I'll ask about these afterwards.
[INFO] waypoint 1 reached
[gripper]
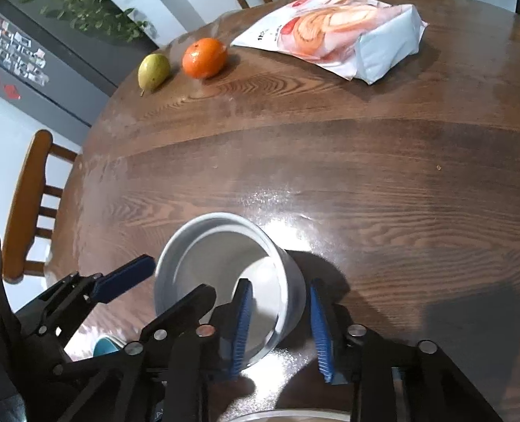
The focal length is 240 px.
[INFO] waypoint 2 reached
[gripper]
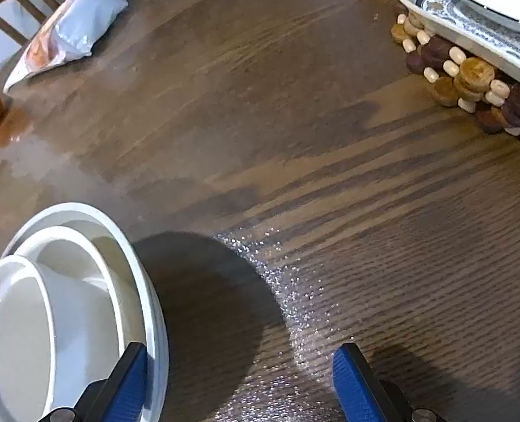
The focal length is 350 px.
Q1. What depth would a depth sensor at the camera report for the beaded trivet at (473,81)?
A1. That's 12.9cm.

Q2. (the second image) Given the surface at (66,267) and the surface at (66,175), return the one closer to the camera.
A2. It looks like the surface at (66,267) is nearer.

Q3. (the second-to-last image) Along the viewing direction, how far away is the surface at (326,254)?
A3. Around 15.5cm.

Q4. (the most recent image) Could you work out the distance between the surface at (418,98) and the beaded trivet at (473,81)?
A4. Approximately 3.9cm.

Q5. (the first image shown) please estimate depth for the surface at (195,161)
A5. Its depth is about 23.9cm.

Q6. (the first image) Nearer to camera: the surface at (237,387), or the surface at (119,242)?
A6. The surface at (237,387) is closer.

